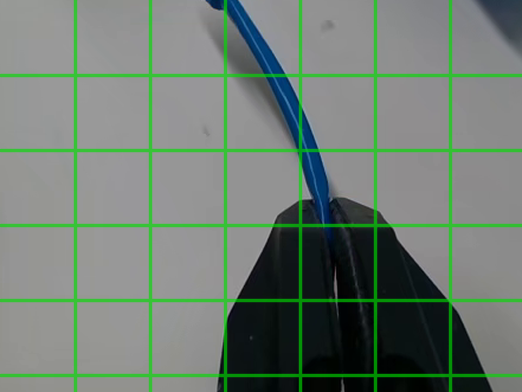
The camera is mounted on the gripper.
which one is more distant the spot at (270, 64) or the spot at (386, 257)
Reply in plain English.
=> Ranking the spot at (270, 64) and the spot at (386, 257) by depth, the farther comes out as the spot at (270, 64).
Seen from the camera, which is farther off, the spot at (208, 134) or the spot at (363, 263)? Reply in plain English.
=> Out of the spot at (208, 134) and the spot at (363, 263), the one further from the camera is the spot at (208, 134).
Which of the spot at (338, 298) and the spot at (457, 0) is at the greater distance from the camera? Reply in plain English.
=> In terms of distance to the camera, between the spot at (338, 298) and the spot at (457, 0) the larger belongs to the spot at (457, 0).
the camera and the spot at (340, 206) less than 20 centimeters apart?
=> Yes.
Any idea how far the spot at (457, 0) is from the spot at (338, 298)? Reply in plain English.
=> The distance of the spot at (457, 0) from the spot at (338, 298) is about 16 centimeters.
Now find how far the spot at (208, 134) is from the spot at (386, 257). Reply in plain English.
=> A straight line from the spot at (386, 257) to the spot at (208, 134) would be 10 centimeters long.
